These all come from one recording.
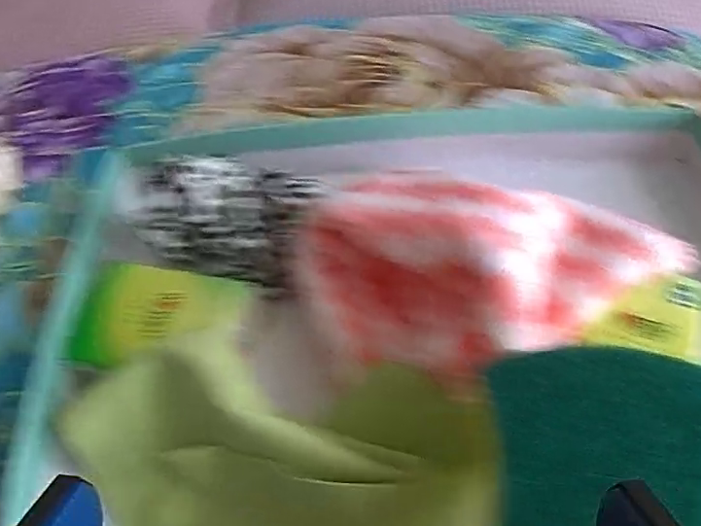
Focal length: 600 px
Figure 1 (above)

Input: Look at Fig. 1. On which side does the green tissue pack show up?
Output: left
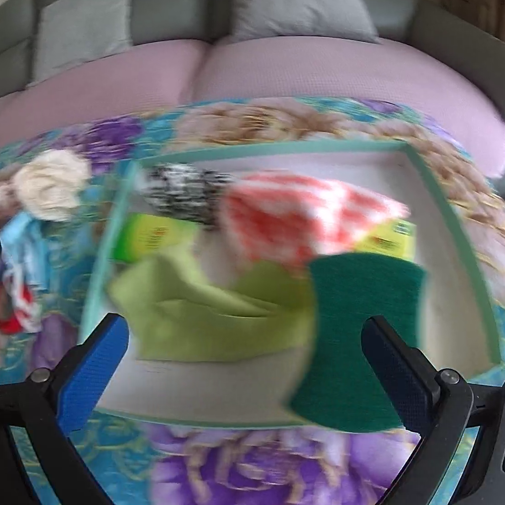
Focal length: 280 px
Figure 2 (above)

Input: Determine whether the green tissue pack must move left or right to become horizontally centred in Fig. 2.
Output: right
